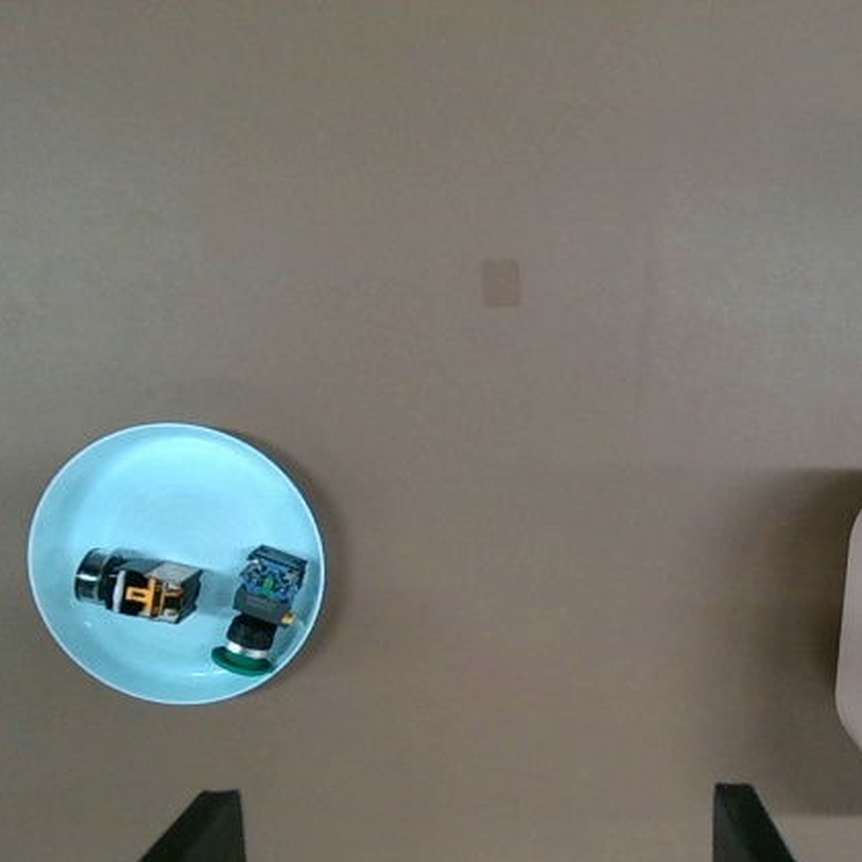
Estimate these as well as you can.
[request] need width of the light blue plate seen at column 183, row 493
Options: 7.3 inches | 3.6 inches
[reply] 7.3 inches
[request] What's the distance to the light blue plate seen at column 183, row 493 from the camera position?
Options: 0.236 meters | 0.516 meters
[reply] 0.516 meters
